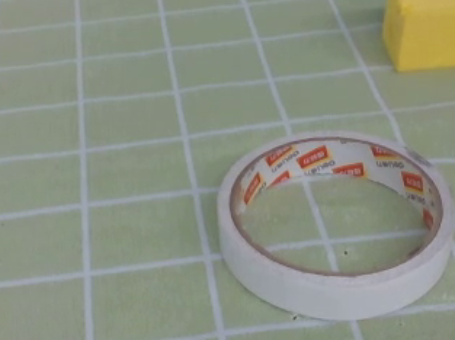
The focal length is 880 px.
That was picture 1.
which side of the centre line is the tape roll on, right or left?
right
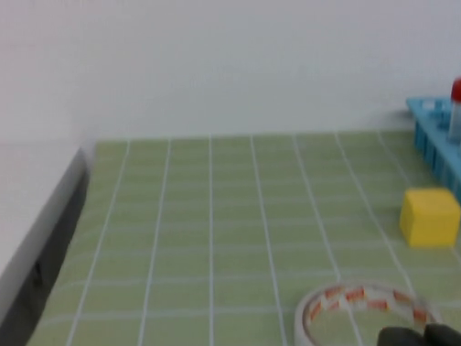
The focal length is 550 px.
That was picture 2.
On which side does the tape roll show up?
right
